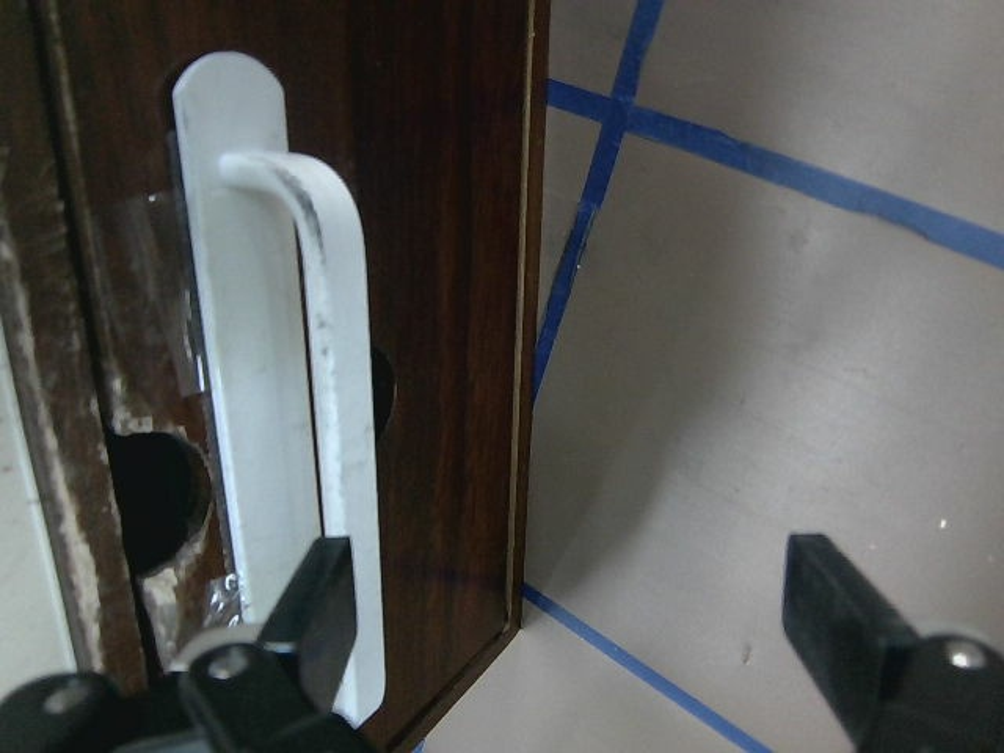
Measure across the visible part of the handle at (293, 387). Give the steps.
Real span: about 3.9 cm
Edge pixels: (214, 398), (369, 378)
Span in the image = sqrt((369 - 214)^2 + (398 - 378)^2) = 156 px
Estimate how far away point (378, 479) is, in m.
0.259
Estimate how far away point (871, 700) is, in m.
0.101
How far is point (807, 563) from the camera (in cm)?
13.3
